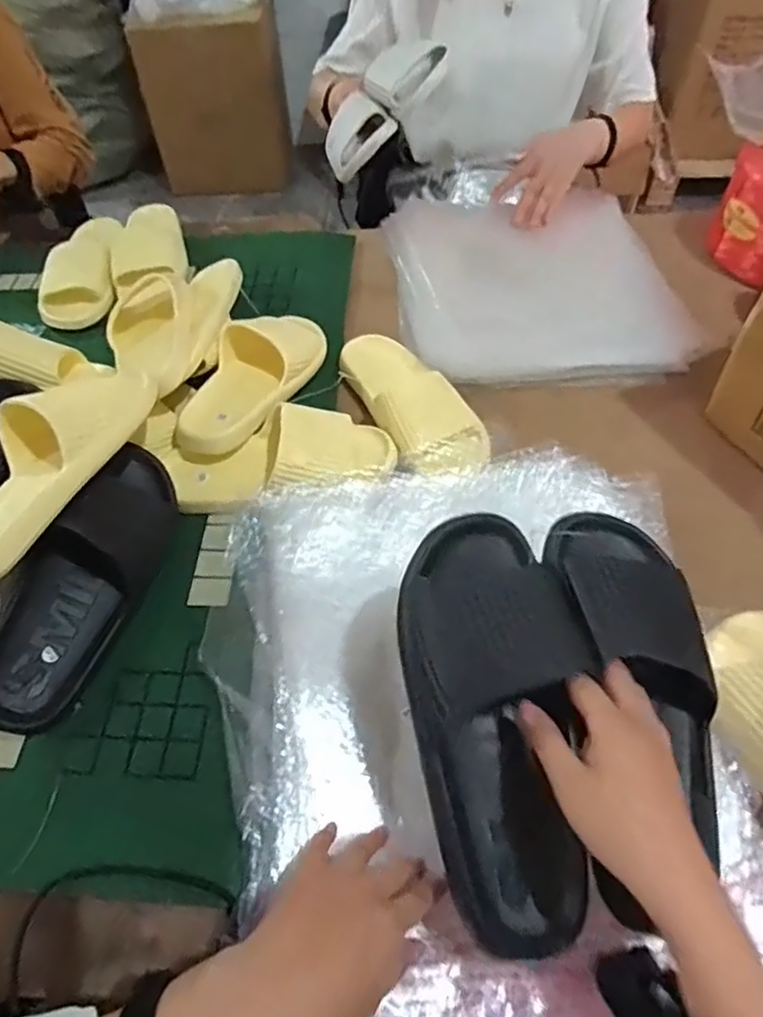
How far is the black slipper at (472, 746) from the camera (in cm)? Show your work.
Opposite edges: (466, 515), (557, 954)
True size parallel to the image plane ≈ 29.0 cm
Apparent size = √((557 - 466)² + (954 - 515)²) = 448 px
Focal length ≈ 630 px
Depth = focal length × true size / apparent size = 630 × 29.0 / 448 = 40.8 cm
